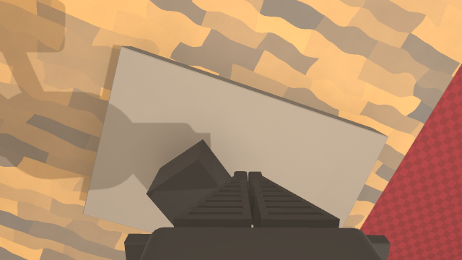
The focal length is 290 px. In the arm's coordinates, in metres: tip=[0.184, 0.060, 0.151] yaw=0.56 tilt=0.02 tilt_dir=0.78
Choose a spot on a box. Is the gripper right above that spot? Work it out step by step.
Box: at (232, 128)
Where the gripper would land: (240, 141)
Error right in the image ≈ -0.006 m
Error up in the image ≈ 0.011 m
Image right, in the arm's axes = (cos(yaw), sin(yaw)) = (cos(0.56), sin(0.56)) = (0.847, 0.531)
Image up, in the arm's axes = (-sin(yaw), cos(yaw)) = (-0.531, 0.847)
Move = error right × image right + error up × image up = -0.006 × (0.847, 0.531) + 0.011 × (-0.531, 0.847) = (-0.011, 0.006) m
Goal = tip + move = (0.184, 0.060) + (-0.011, 0.006) = (0.173, 0.066) m
Distance to move = √((-0.011)² + 0.006²) = 0.013 m
Lined up (within 0.02 m)? 0.013 < 0.02, so yes
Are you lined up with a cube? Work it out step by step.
Cube: at (186, 180)
Where the gripper would land: (240, 141)
Error right in the image ≈ -0.040 m
Error up in the image ≈ -0.014 m
Image right, in the arm's axes = (cos(yaw), sin(yaw)) = (cos(0.56), sin(0.56)) = (0.847, 0.531)
Image up, in the arm's axes = (-sin(yaw), cos(yaw)) = (-0.531, 0.847)
Move = error right × image right + error up × image up = -0.040 × (0.847, 0.531) + (-0.014) × (-0.531, 0.847) = (-0.026, -0.033) m
Goal = tip + move = (0.184, 0.060) + (-0.026, -0.033) = (0.158, 0.027) m
Distance to move = √((-0.026)² + (-0.033)²) = 0.042 m
Lined up (within 0.02 m)? 0.042 ≥ 0.02, so no
